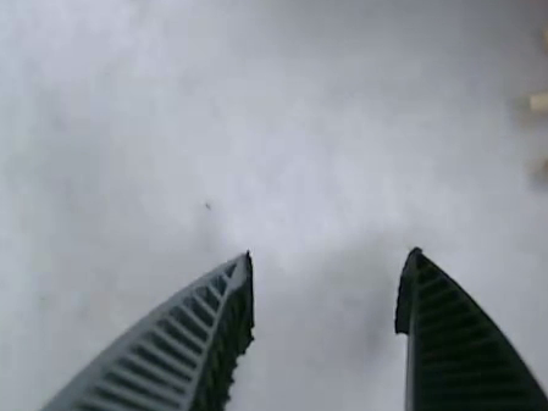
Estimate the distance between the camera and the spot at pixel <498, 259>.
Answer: 0.125 m
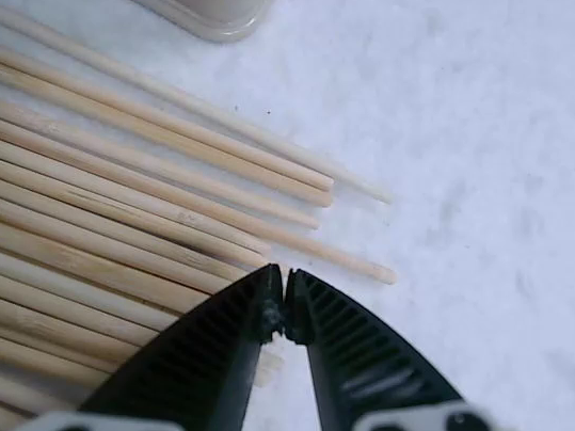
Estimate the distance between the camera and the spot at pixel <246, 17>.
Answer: 0.184 m
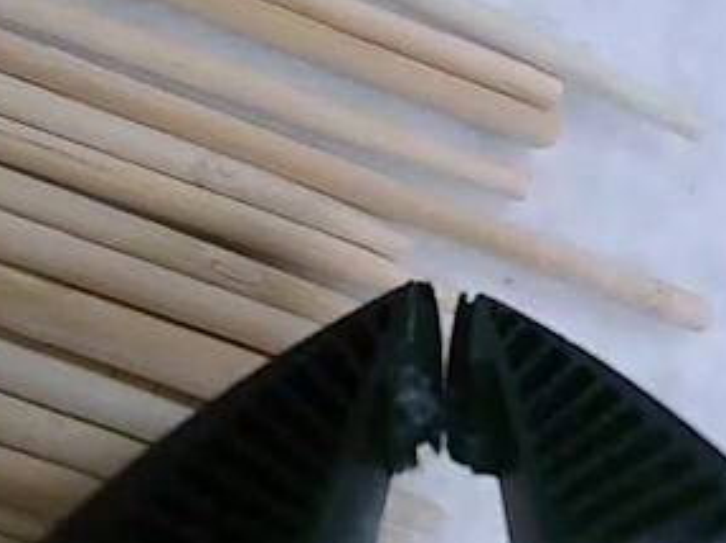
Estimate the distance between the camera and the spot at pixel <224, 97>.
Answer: 0.171 m
